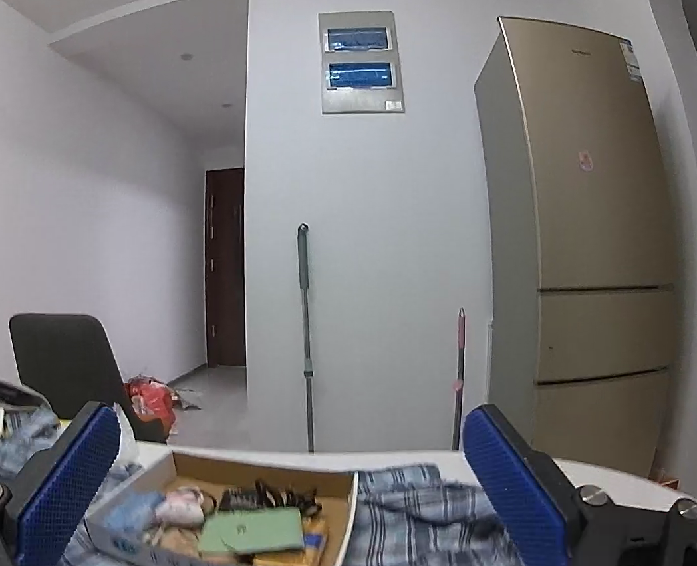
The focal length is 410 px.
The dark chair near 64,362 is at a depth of 0.91 m.
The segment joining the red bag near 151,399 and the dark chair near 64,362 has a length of 1.47 m.
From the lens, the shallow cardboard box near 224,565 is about 0.25 m away.
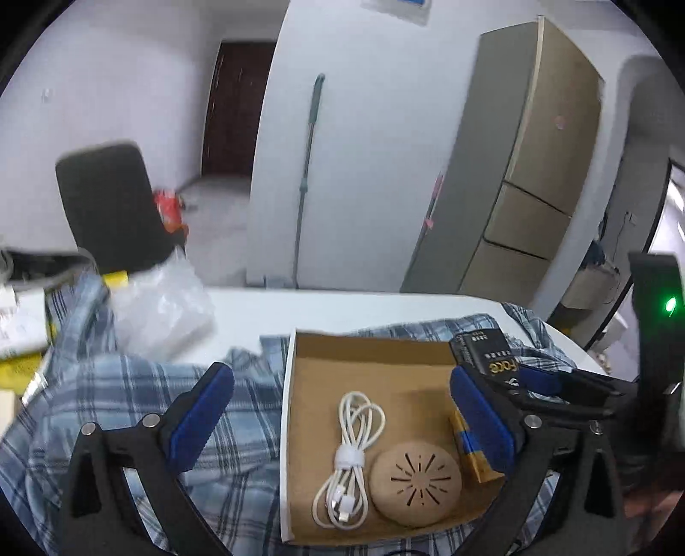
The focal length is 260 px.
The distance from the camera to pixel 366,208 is 1.27 m.
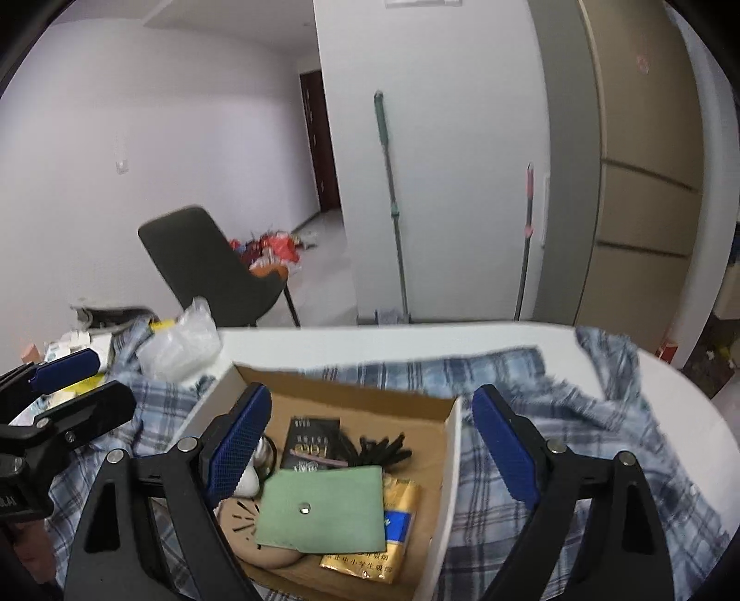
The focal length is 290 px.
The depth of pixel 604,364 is 0.25 m.
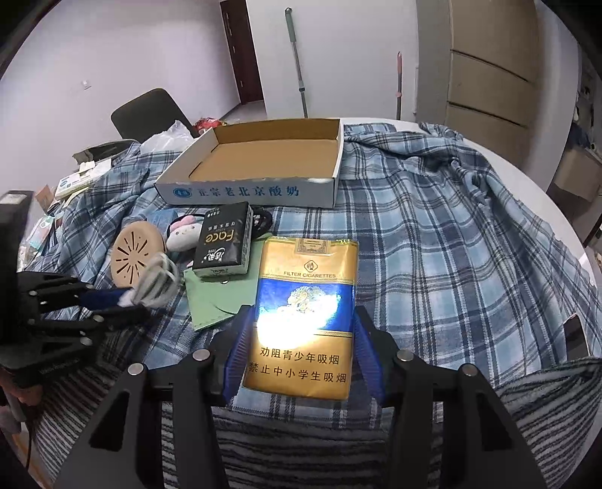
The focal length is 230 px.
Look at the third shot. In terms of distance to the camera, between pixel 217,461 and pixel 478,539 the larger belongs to pixel 478,539.
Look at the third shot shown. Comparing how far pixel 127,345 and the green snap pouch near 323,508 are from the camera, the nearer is the green snap pouch near 323,508.
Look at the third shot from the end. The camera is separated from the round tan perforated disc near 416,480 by 0.16 m.
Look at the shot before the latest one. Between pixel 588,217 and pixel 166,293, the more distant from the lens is pixel 166,293.
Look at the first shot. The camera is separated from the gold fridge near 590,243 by 0.98 m.
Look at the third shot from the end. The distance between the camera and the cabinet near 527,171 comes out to 0.73 m.
